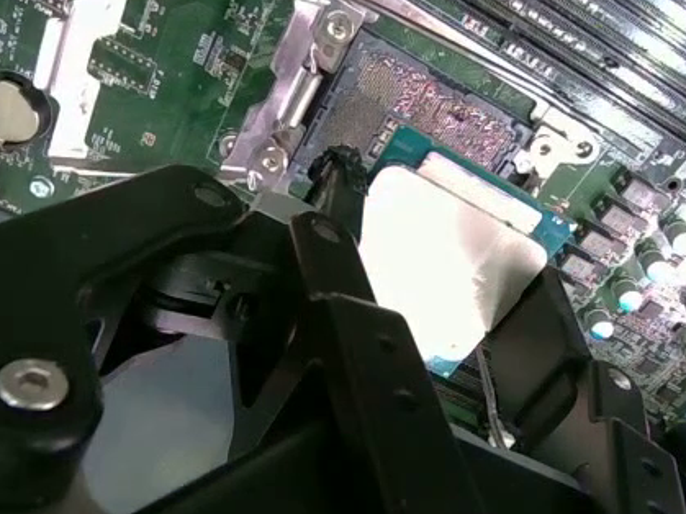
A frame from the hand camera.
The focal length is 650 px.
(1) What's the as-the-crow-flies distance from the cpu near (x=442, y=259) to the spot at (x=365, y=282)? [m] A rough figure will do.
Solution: approx. 0.05 metres
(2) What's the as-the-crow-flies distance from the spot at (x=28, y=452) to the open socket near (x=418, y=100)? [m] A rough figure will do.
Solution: approx. 0.16 metres
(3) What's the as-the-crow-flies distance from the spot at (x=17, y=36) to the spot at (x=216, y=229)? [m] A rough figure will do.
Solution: approx. 0.14 metres
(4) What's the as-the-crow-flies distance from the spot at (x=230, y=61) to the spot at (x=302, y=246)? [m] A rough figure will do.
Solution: approx. 0.11 metres
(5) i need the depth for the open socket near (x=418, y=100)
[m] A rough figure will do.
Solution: approx. 0.19 metres
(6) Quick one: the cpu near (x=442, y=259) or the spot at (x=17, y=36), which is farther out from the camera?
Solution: the spot at (x=17, y=36)
